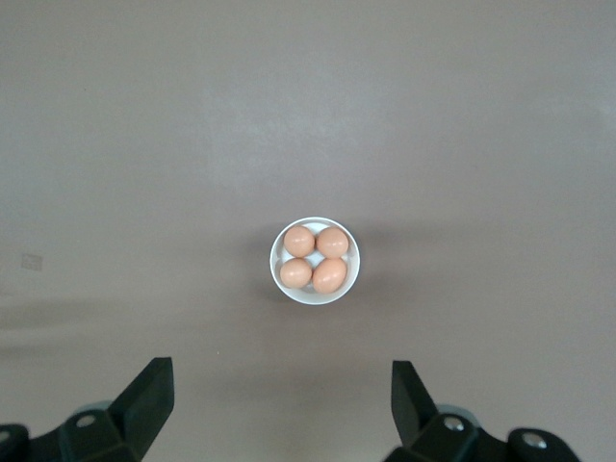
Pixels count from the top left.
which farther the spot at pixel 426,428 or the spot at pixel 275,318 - the spot at pixel 275,318
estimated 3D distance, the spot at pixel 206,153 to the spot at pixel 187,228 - 4 inches
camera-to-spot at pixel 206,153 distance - 21 inches
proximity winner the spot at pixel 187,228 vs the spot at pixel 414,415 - the spot at pixel 414,415
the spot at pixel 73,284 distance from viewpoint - 22 inches
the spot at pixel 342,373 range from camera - 23 inches
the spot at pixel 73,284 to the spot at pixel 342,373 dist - 17 inches
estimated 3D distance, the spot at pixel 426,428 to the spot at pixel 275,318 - 18 inches
